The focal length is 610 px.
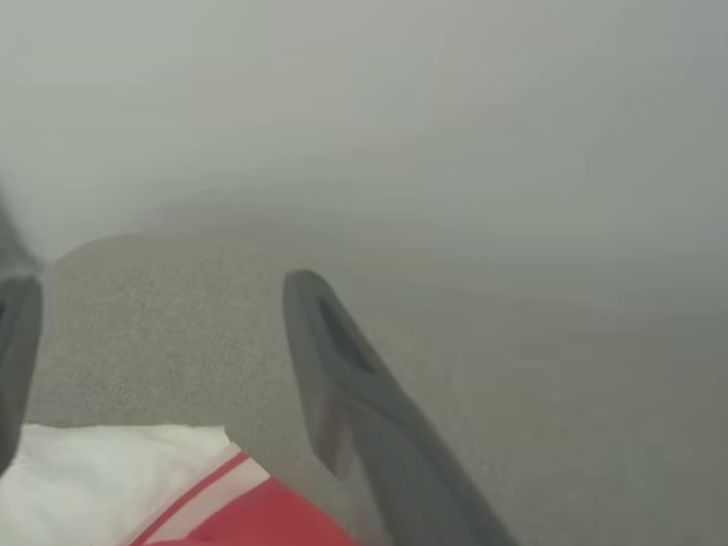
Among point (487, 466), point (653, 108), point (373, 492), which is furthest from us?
point (653, 108)

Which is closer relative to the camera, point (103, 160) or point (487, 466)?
point (487, 466)

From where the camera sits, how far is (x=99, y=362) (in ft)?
1.10

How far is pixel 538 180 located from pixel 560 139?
3.7 cm

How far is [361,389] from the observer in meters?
0.08

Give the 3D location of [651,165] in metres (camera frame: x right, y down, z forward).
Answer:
(0.195, -0.076, 0.488)

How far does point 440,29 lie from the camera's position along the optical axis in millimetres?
445

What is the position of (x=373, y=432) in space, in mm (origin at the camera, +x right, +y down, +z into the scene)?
(1, 19, 77)

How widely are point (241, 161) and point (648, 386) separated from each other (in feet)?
1.16

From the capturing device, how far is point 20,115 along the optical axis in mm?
567

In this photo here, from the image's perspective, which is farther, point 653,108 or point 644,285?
point 644,285

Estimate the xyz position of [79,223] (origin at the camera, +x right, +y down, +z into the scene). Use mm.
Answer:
(-327, -58, 660)

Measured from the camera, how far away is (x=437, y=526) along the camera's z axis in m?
0.07

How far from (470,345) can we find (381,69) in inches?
8.66

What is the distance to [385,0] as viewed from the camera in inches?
17.19

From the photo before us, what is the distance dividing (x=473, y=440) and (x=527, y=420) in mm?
33

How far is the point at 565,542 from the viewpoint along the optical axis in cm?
29.5

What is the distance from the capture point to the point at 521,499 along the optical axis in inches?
12.10

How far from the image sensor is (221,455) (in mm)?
248

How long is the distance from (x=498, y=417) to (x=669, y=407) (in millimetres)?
90

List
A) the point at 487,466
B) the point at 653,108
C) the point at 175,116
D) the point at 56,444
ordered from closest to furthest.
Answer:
the point at 56,444, the point at 487,466, the point at 653,108, the point at 175,116

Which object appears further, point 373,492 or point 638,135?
point 638,135

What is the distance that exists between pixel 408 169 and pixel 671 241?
198 mm
